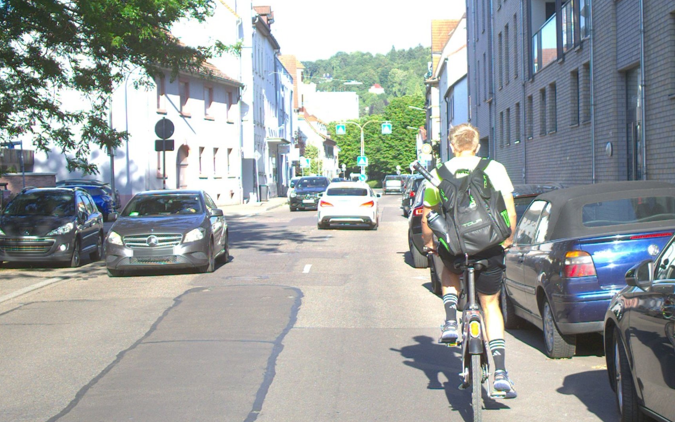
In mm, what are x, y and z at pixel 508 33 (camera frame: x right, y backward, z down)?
(6356, -50324, -6556)

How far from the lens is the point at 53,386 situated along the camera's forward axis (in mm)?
10515

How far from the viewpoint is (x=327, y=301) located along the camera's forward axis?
1721 cm

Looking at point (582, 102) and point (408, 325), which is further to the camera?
point (582, 102)

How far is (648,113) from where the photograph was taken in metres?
25.6

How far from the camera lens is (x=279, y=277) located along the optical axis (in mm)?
21066

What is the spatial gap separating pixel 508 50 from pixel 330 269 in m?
28.7

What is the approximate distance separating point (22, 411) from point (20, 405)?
0.80 ft

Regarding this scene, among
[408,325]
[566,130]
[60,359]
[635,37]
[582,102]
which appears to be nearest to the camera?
[60,359]

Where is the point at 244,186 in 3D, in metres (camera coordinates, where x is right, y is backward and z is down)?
(-5.08, -74.36, -1.35)

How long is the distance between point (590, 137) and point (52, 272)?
12.7 m

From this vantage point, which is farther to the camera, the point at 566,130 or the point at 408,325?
the point at 566,130

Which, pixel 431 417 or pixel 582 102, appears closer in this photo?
pixel 431 417

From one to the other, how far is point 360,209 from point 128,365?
2755cm

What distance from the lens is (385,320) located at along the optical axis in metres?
15.0

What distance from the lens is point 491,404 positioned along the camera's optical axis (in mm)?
7974

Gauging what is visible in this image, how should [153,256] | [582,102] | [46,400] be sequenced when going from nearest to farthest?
[46,400]
[153,256]
[582,102]

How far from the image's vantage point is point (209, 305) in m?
16.8

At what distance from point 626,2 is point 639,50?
1563 mm

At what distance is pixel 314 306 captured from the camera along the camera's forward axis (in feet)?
54.4

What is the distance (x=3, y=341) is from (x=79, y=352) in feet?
5.23

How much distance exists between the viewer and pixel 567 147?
34428mm

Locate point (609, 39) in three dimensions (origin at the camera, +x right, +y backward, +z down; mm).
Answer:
(5483, -27297, -3445)
